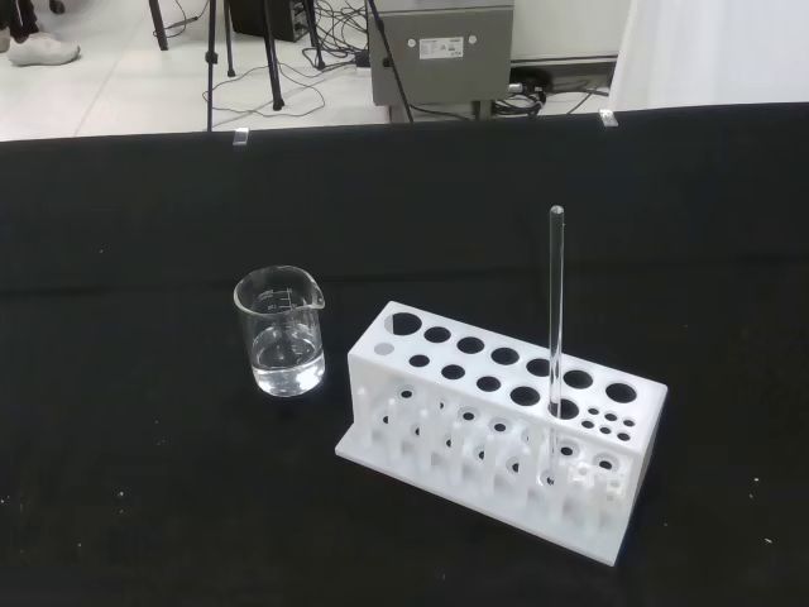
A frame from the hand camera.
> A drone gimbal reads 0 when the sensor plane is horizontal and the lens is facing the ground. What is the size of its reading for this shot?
approx. 50°
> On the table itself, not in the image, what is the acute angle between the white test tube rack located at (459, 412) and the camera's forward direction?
approx. 60°
